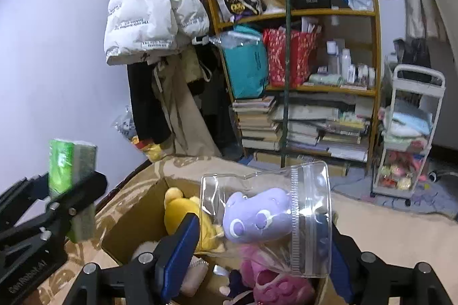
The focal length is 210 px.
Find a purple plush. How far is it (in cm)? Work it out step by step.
Location: (262, 218)
Endpoints: (254, 196), (259, 242)
Span in the image = sqrt((259 - 254)^2 + (242 - 196)^2) = 46 px
Real span ≈ 2.4 cm
Depth = focal length * real span / span in the image = 210 * 2.4 / 46 = 11.0 cm
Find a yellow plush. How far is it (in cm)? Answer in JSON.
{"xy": [178, 205], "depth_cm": 26.3}
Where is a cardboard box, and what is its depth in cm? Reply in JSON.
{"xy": [142, 224], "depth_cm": 25.3}
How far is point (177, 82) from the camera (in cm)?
91.7
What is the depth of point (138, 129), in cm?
95.8
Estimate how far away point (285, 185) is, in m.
0.11
